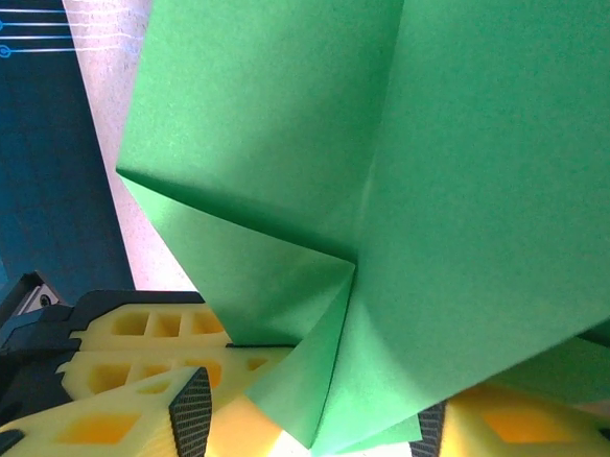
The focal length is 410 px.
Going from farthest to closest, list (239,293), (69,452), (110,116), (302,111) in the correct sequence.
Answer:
(110,116), (239,293), (302,111), (69,452)

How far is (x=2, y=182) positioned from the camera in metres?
0.593

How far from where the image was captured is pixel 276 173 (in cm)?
8.5

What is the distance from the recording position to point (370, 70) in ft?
0.241

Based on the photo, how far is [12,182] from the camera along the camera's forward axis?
23.57 inches

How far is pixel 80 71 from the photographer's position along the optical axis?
59.2cm

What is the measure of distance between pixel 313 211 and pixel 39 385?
8.4 cm

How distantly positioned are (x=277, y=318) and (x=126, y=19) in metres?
0.282

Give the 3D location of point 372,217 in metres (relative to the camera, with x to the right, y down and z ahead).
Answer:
(0.014, -0.002, 0.085)

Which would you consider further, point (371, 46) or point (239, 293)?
point (239, 293)

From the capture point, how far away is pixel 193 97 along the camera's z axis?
0.079 m

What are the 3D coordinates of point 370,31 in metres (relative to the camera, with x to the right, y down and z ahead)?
(0.011, -0.034, 0.070)

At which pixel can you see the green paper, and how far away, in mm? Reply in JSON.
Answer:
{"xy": [279, 138], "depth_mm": 82}

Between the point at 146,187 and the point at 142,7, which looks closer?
the point at 146,187

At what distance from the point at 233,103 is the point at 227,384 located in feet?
0.226

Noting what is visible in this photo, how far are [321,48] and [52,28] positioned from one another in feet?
2.337

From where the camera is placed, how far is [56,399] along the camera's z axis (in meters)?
0.097

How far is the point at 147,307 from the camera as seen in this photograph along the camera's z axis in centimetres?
12.7
